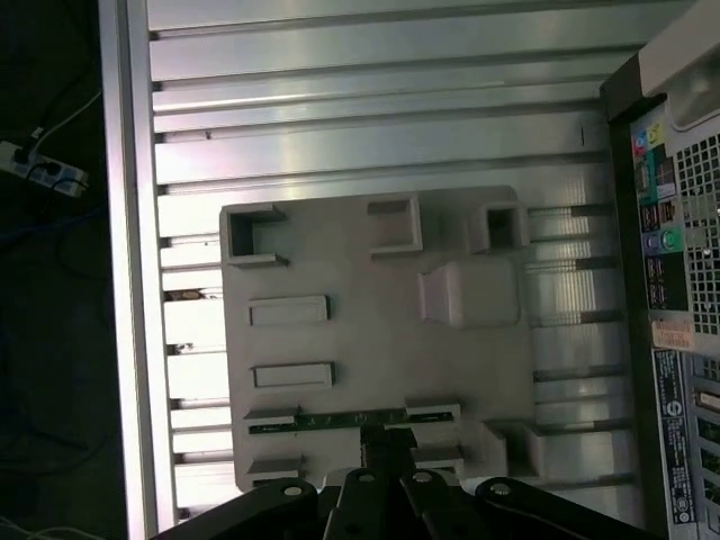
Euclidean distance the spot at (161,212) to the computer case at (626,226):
0.336 metres
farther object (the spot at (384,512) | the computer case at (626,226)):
the computer case at (626,226)
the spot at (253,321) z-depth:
0.312 metres
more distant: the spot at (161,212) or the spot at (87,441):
the spot at (87,441)
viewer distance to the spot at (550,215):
0.329 metres
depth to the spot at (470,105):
0.333 metres
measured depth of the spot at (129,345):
0.328 metres
